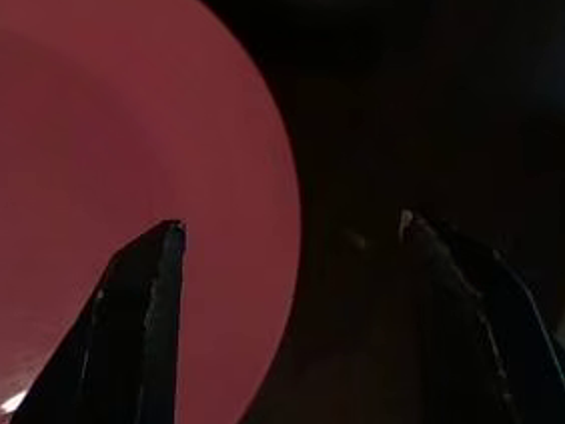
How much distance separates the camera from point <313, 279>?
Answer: 24.8cm
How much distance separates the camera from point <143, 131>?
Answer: 24.8cm
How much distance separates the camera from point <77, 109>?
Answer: 24.9cm
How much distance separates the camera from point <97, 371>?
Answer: 7.6cm
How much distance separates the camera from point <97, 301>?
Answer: 8.4cm
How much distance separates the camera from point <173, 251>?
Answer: 9.5cm
